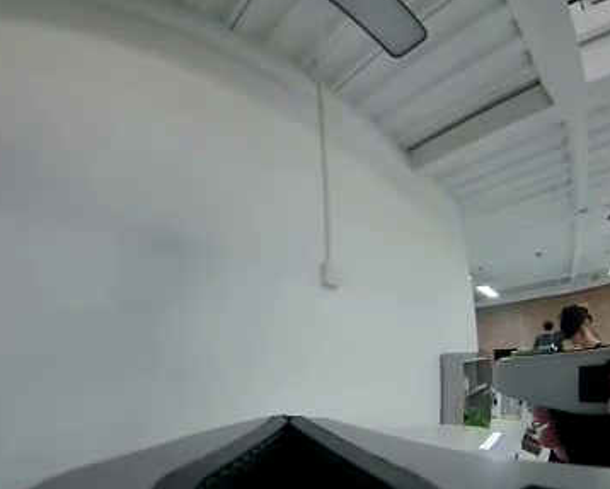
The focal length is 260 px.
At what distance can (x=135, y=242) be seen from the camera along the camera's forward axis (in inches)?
23.02

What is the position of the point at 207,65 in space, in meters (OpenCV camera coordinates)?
(-0.390, -0.763, 0.953)

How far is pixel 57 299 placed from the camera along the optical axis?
42.0 centimetres

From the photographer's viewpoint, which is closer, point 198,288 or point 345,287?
point 198,288

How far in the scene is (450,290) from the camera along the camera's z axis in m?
1.809

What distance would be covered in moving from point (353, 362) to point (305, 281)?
380mm

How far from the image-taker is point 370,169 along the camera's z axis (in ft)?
4.905

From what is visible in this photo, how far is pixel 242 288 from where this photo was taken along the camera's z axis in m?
0.741

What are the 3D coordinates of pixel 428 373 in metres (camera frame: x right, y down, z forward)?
(0.728, 0.723, 1.287)

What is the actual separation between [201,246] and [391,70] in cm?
149.0

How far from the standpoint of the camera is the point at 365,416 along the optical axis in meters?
0.885

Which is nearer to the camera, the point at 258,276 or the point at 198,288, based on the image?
the point at 198,288

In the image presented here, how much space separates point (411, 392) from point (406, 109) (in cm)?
174.9

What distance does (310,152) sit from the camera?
1.173 metres

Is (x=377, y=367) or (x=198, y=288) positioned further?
(x=377, y=367)

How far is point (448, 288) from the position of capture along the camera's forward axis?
5.884 feet

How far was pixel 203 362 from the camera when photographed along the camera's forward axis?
590 millimetres

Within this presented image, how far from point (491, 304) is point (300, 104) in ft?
17.746

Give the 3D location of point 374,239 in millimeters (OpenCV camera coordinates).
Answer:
(345, -30, 1279)

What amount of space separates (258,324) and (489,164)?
92.14 inches

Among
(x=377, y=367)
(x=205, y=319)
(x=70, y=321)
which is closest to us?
(x=70, y=321)

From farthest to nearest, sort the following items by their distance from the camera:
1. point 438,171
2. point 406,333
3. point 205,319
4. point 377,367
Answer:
point 438,171 → point 406,333 → point 377,367 → point 205,319

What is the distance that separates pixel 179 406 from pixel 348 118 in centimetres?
166.0
